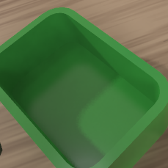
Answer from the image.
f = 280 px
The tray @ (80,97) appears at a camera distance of 182 millimetres.
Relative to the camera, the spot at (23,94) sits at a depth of 194 millimetres.
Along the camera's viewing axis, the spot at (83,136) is 169 millimetres out.
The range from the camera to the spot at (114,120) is 169 millimetres.
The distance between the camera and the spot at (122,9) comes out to 215 millimetres.
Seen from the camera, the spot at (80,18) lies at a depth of 174 millimetres.
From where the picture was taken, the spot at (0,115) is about 194 millimetres away.
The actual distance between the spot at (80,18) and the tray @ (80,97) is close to 49 millimetres.
